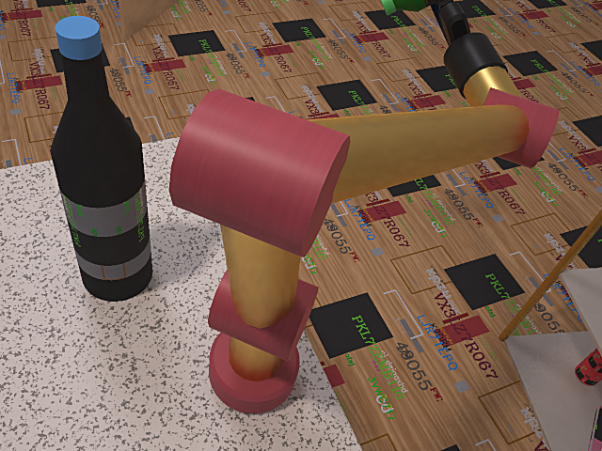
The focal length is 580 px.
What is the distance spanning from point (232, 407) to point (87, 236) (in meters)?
0.210

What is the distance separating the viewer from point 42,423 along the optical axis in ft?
1.707

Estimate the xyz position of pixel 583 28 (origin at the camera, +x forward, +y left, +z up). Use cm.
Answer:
(244.5, -116.4, 81.2)

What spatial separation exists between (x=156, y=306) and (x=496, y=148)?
14.74 inches

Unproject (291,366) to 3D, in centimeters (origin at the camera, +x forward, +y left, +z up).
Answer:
(55.5, 1.0, -13.5)

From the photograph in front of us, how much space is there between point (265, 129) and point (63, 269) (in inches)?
17.24

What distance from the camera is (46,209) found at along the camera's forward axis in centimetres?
67.7

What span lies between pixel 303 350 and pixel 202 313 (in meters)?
0.114

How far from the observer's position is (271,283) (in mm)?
374

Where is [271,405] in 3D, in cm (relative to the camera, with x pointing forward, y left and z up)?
(54.7, 2.8, -17.0)

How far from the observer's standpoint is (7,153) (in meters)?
1.545

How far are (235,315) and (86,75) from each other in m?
0.214

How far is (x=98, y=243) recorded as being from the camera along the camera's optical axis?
53.6cm

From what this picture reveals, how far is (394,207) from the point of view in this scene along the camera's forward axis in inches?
63.94

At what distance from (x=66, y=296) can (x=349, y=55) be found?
5.491 ft

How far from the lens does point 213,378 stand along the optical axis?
1.786 ft

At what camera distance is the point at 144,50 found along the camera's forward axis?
1.931m

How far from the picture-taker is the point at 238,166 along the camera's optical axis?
0.271 metres
